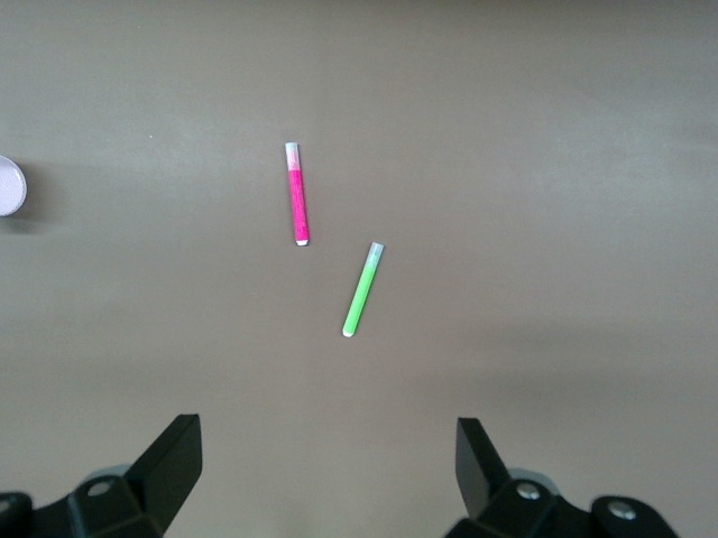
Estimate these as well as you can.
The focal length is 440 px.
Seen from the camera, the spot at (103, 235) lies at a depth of 58.3 cm.
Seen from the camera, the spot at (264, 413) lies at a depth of 61.2 cm.
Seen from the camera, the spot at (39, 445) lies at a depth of 62.1 cm.
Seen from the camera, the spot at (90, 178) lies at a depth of 57.3 cm.
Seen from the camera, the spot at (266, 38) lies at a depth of 55.0 cm.
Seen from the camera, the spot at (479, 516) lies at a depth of 9.7 cm.
